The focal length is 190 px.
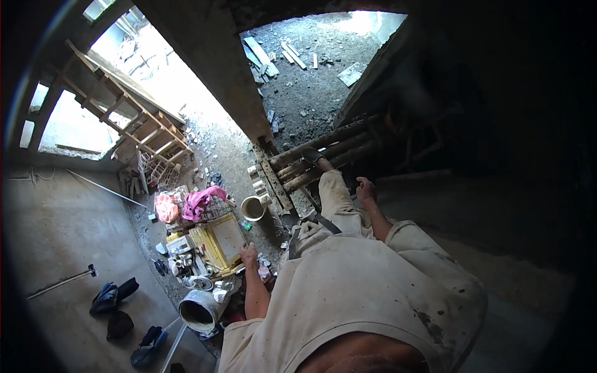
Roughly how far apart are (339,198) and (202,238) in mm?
2067

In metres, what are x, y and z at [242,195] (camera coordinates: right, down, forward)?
(-0.855, 0.078, 2.834)

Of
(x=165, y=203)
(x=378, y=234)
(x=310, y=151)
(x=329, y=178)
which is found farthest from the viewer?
(x=165, y=203)

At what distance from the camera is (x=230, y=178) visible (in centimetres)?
282.1

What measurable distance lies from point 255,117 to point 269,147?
17.58 inches

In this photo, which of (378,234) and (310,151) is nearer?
(378,234)

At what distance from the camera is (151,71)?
125.70 inches

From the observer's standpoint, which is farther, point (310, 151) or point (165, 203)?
point (165, 203)

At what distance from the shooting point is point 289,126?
286.5 cm

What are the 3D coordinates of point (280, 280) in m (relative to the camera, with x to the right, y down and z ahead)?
(-0.038, 0.191, 0.372)

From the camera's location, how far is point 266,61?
2925mm

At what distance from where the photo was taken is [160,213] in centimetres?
198.6

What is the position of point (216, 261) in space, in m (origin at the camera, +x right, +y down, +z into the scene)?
(-1.055, 0.920, 2.194)

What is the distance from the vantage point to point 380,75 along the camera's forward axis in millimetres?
1151

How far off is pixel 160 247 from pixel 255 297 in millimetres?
3321

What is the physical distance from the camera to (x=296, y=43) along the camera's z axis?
121.70 inches

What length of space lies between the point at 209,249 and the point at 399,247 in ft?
7.77

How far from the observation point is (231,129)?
2851 mm

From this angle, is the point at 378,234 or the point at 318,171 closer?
the point at 378,234

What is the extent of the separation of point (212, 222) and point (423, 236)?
2442mm

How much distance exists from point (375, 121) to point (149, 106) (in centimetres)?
260.6

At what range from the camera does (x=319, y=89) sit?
2963 millimetres

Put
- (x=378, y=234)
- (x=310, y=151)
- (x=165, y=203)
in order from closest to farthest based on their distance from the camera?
(x=378, y=234)
(x=310, y=151)
(x=165, y=203)
